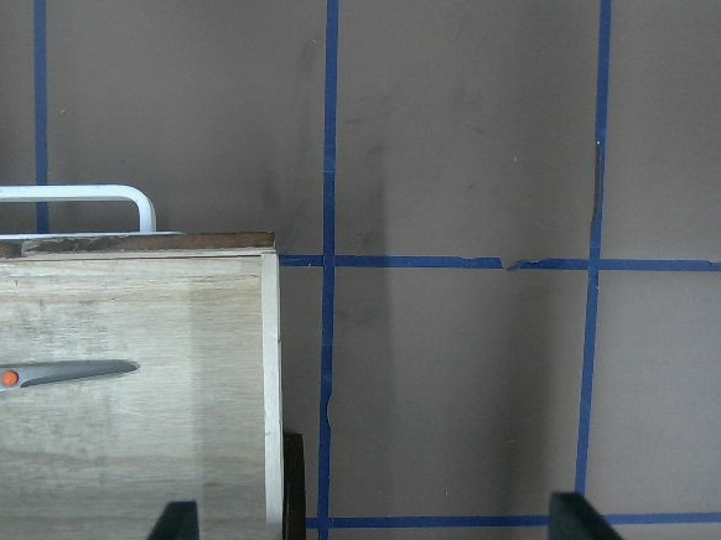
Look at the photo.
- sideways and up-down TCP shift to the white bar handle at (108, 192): Left by 15 centimeters; up by 11 centimeters
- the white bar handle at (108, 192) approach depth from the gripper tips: 21 centimeters
